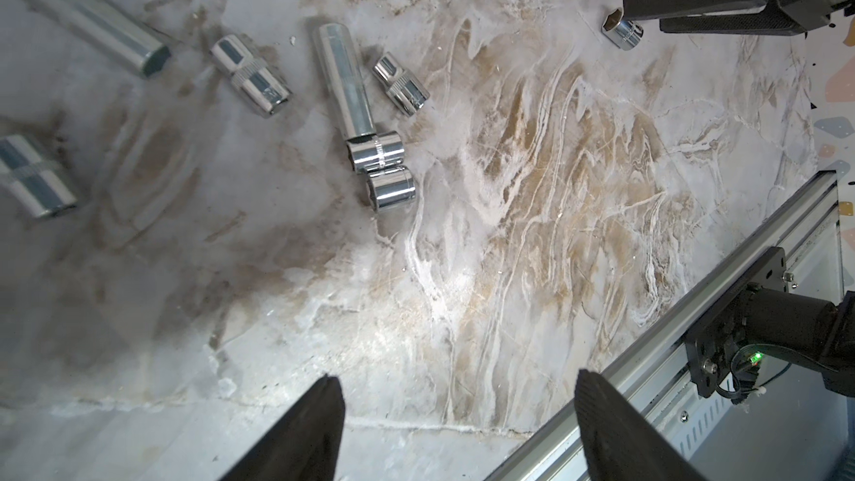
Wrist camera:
With only rightward moves allowed in the camera's view, which of the longer chrome bar seen at [81, 4] or the long deep socket seen at [345, 85] should be moved to close the gap between them?
the longer chrome bar
Say the longer chrome bar seen at [81, 4] is blown leftward. Does it drift toward the middle or the edge of the image?
the edge
